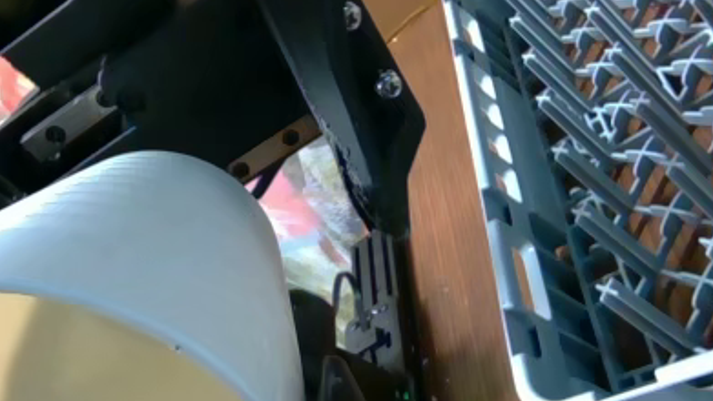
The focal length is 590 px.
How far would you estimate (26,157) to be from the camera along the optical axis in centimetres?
16.9

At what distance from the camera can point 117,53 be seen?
154 mm

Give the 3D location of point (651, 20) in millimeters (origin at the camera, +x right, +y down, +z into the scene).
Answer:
(244, -150, 514)

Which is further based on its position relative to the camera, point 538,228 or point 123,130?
point 538,228

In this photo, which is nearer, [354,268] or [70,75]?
[70,75]

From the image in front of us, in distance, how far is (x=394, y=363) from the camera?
498 millimetres

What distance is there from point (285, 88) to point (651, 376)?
0.993ft

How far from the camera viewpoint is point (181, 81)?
160 millimetres

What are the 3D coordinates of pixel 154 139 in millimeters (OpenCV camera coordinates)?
(-59, -18, 168)

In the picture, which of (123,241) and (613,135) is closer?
(123,241)

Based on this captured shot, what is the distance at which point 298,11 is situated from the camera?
135 millimetres

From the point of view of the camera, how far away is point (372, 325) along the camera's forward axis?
54.8 centimetres

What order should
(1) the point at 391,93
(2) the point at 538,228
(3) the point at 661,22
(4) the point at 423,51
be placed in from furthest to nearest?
(4) the point at 423,51 → (3) the point at 661,22 → (2) the point at 538,228 → (1) the point at 391,93

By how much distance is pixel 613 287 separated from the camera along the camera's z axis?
31.7cm

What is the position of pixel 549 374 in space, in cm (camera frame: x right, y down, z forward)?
(10.4, 9.4, 33.3)

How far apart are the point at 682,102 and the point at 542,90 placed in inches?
5.80

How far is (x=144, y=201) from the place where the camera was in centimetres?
9.5

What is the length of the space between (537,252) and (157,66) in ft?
1.030

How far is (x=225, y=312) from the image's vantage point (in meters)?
0.078

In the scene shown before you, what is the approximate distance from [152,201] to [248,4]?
78 millimetres

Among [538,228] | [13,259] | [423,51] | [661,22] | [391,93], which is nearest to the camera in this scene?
[13,259]

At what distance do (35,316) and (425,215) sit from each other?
0.510 meters

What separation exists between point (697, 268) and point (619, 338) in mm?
63
